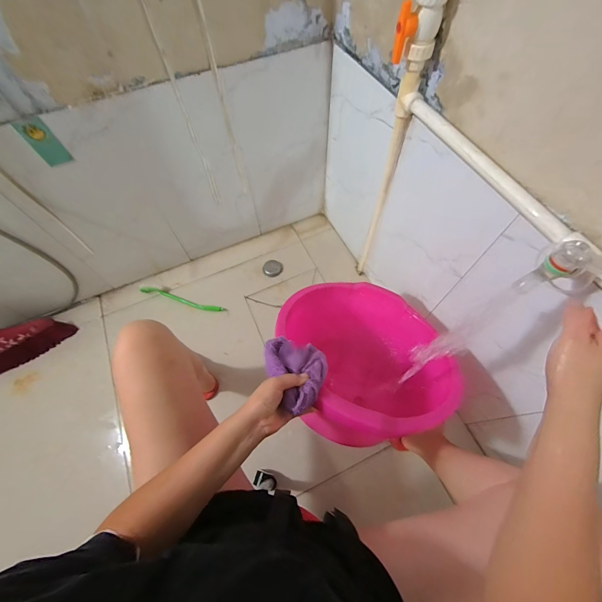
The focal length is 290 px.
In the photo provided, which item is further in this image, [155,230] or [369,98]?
[155,230]

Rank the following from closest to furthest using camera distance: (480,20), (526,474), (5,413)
(526,474) < (480,20) < (5,413)

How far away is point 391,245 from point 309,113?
0.479 meters

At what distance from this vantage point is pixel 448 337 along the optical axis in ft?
1.603

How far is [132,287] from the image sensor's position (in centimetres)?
114.2

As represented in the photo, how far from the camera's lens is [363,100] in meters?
0.737

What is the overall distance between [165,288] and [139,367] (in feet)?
2.389

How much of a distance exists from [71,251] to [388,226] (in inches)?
39.81

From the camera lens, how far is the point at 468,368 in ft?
2.564

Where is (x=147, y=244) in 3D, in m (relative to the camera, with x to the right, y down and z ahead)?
(-0.569, -0.208, 1.087)

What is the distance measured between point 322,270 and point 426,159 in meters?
0.620

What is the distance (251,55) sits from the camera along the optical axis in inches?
28.01

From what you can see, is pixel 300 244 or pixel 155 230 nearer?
pixel 155 230

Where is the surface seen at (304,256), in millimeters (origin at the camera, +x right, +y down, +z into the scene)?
(13, -186, 1223)

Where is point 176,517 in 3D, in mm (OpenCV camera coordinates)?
(-154, 267, 361)

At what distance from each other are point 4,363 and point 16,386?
86mm

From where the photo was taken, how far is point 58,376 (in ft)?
3.602

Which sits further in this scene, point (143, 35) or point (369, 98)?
point (369, 98)

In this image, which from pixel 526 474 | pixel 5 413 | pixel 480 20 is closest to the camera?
pixel 526 474

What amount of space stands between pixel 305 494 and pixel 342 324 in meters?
0.497

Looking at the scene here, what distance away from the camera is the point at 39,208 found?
81.5 centimetres

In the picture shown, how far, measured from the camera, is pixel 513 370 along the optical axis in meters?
0.649

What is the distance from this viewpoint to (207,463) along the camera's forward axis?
0.396m
